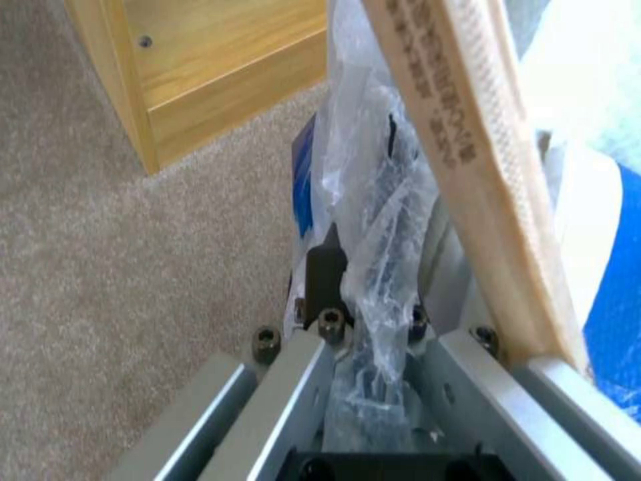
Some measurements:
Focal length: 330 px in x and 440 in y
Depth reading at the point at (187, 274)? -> 39.9 cm
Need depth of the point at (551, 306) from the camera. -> 7.3 cm
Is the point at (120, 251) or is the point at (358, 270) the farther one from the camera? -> The point at (120, 251)
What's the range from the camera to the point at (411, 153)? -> 10.5 cm
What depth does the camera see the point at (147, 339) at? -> 36.5 cm
